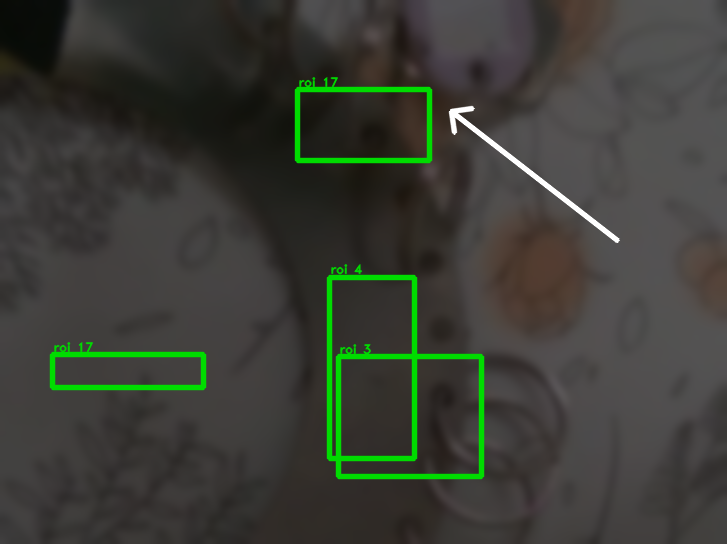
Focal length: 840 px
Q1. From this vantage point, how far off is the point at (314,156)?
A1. 14.1 centimeters or so.

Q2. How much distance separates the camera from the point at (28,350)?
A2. It's roughly 13.3 centimeters from the lens.

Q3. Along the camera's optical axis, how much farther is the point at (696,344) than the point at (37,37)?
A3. My estimate is 5.9 centimeters.

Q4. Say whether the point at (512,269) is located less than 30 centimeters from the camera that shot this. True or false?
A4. True

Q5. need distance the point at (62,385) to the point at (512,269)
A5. Just about 7.7 centimeters.

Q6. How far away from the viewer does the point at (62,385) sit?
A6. Approximately 13.4 centimeters.

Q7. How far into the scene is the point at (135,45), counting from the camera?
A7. Estimated at 13.9 centimeters.

